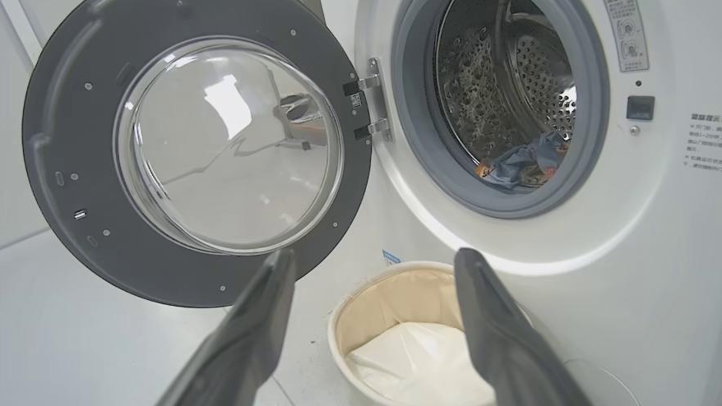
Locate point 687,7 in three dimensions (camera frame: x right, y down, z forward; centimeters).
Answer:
(24.3, -14.6, 28.3)

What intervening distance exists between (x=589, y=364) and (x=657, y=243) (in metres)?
0.225

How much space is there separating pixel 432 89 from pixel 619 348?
45.2 centimetres

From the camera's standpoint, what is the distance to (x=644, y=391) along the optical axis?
464mm

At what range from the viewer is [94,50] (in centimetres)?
44.7

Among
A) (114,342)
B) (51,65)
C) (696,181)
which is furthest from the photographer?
(114,342)

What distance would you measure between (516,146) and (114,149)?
56.3 centimetres

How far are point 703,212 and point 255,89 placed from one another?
52.1cm

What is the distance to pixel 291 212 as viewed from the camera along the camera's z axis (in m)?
0.625

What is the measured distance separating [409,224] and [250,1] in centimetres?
44.4

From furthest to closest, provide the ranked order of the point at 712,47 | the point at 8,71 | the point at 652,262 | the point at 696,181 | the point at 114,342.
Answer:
1. the point at 8,71
2. the point at 114,342
3. the point at 652,262
4. the point at 696,181
5. the point at 712,47

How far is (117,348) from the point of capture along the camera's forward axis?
3.344ft

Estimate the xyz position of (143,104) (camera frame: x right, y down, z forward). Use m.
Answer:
(-0.259, -0.117, 0.488)

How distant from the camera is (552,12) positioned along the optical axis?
38.3 cm

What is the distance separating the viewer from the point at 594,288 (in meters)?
0.462

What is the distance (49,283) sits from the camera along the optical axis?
1436 millimetres

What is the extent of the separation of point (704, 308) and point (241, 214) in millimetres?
548

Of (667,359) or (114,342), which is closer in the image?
(667,359)

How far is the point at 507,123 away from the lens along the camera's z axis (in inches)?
25.80

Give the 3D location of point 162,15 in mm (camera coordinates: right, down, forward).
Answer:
(-231, -219, 473)

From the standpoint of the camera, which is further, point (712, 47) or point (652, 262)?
point (652, 262)

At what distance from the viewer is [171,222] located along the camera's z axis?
1.710 feet
